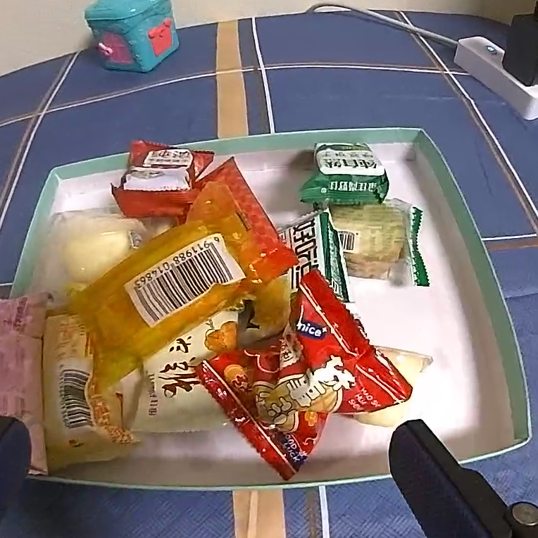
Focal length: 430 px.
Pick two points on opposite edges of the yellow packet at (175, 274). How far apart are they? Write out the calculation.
True size: about 9.3 cm
Edges: (89, 334), (245, 227)
Apparent size = sqrt((245 - 89)^2 + (334 - 227)^2) = 189 px
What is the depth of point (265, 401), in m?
0.18
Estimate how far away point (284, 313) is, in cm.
21.4
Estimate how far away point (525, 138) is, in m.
0.30
